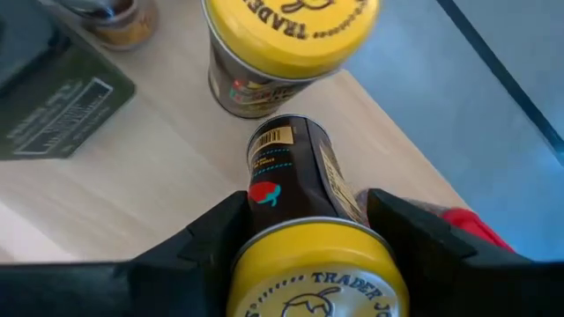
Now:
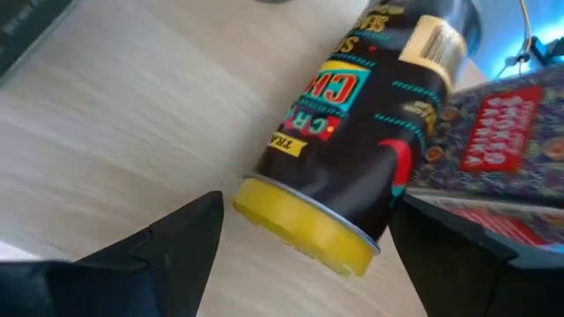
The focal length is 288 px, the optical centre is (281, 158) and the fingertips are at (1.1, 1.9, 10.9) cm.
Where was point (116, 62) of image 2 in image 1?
[129, 145]
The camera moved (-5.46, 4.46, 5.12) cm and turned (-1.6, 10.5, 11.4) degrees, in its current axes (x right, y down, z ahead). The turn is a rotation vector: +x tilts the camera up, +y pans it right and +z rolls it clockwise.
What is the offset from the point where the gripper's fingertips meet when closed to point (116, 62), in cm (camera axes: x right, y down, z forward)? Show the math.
Same point in image 1: (129, 145)
Lens distortion: small
Without the rotation = (129, 145) rotated by (1.6, -10.5, -11.4) degrees = (53, 175)
Shift in y = 175 - 62 = 113 px
Pixels from centre = 175 - 158 = 17 px
Depth = (focal length * move down - pixels from centre * move ahead) / shift = (288 * 4.46 - 17 * 5.12) / 113 = (1284.48 - 87.04) / 113 = 1197.44 / 113 = 10.6 cm
Right of the camera = (x - centre x) * depth / focal length = (116 - 281) * 10.6 / 288 = -6.1 cm
Down from the camera = (y - centre y) * depth / focal length = (62 - 158) * 10.6 / 288 = -3.5 cm
From the fingertips = (right, down, depth) - fingertips = (-6.1, -3.5, 10.6) - (1.1, 1.9, 10.9) = (-7.2, -5.4, -0.3) cm
Between the fingers? no
